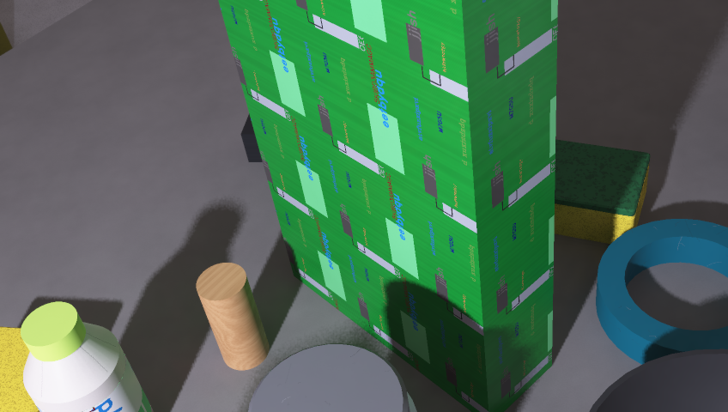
est. distance the bottle near (77, 365) to the cylinder near (233, 315) (centimetres): 9.7
depth to the spot at pixel (495, 374) (centimetres): 48.9
nearest pick (the spot at pixel (518, 190), the cylinder near (233, 315)): spot at pixel (518, 190)
d(the spot at pixel (41, 359), the spot at pixel (411, 206)) (centimetres): 20.9
